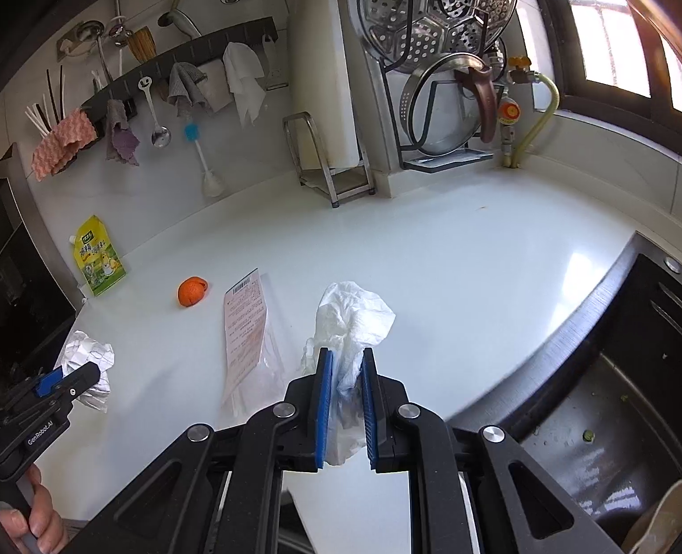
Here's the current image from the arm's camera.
**distance camera the spot at x=215, y=189
Give it in cm. Roughly is fine. Say it as you would aloud.**
Fifty-five centimetres.

**Compare the spot at x=453, y=142 with the spot at x=288, y=287: which one is closer to the camera?**
The spot at x=288, y=287.

**Identify the one closer to the camera: the spot at x=328, y=339 or the spot at x=491, y=204.**
The spot at x=328, y=339.

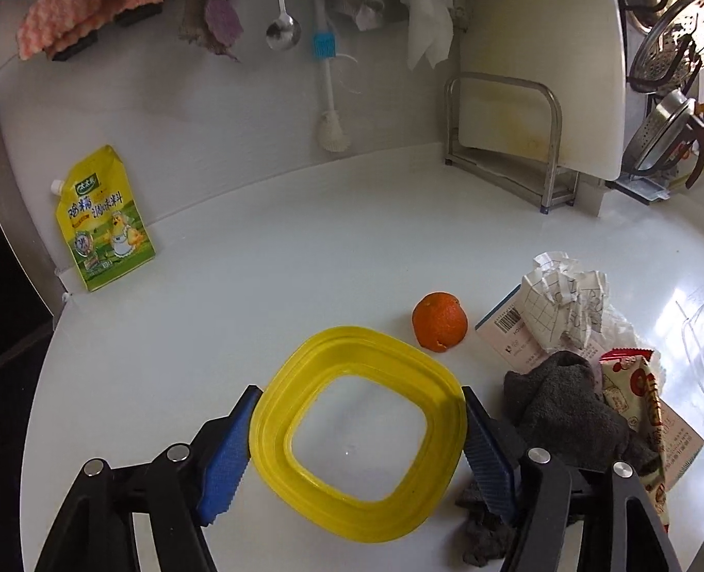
**distance camera the spot at x=150, y=389
Give it in cm. Roughly is fine. Say it as you would aloud.**
Twenty-one centimetres.

**Compare the spot at x=607, y=429 with the spot at x=403, y=118: which one is closer to the camera?**
The spot at x=607, y=429.

**Identify the one closer to the camera: the spot at x=241, y=165 or the spot at x=354, y=565.**
The spot at x=354, y=565.

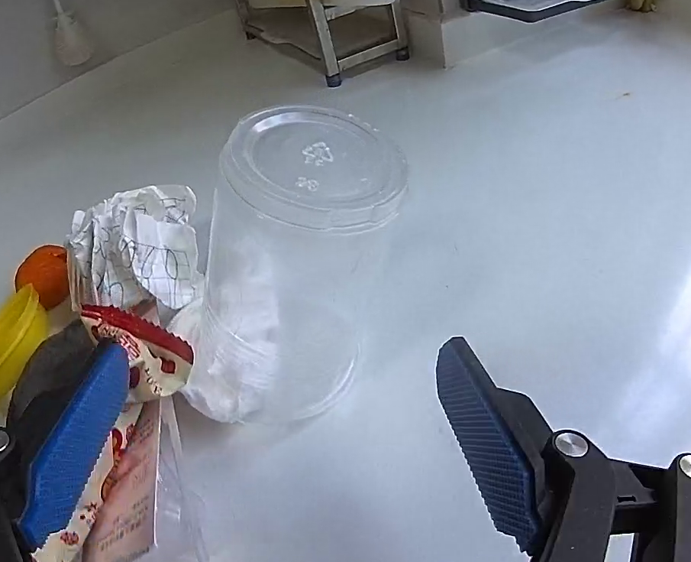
**distance camera the spot at x=508, y=271
Give it in cm. Roughly is fine. Say it as you would aloud.**
Twenty-one centimetres.

**Compare the spot at x=353, y=449 with the spot at x=620, y=183: which one is closer to the camera?**
The spot at x=353, y=449.

**Identify the one closer to the camera: the spot at x=223, y=449 or the spot at x=320, y=152.**
The spot at x=320, y=152.

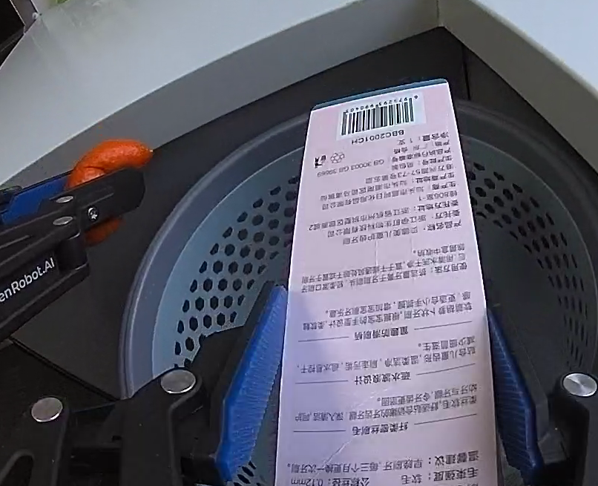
**distance camera the spot at x=493, y=159
Give it in cm. Roughly is fine. Say it as you would aloud.**
Twenty-five centimetres.

**Compare the spot at x=545, y=236 with the spot at x=126, y=162: which one is closer to the camera?**
The spot at x=126, y=162.

**Identify the one closer to the camera: the spot at x=320, y=294 or the spot at x=242, y=387.**
The spot at x=242, y=387.

